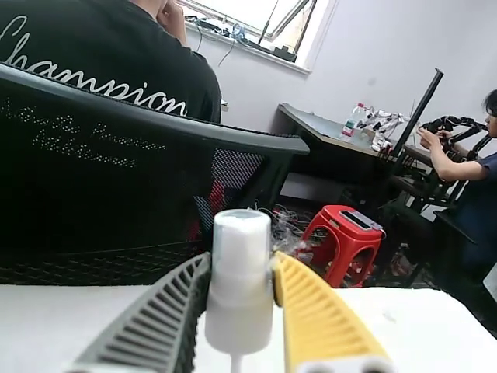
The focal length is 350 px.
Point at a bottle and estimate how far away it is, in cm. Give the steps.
Position in the image: (358, 116)
Opposite edges: (341, 139), (363, 106)
Size in pixels = √((363 - 341)² + (139 - 106)²) = 40 px
Real size ≈ 20.2 cm
Depth = focal length × real size / size in pixels = 350 × 20.2 / 40 = 176.8 cm
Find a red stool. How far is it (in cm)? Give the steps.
Position in the image: (354, 236)
Opposite edges: (306, 228), (372, 263)
Size in pixels = √((372 - 306)² + (263 - 228)²) = 75 px
Real size ≈ 35.5 cm
Depth = focal length × real size / size in pixels = 350 × 35.5 / 75 = 165.7 cm
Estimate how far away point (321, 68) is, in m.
2.132
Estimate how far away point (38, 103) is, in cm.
30.5
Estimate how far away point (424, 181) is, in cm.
186.1
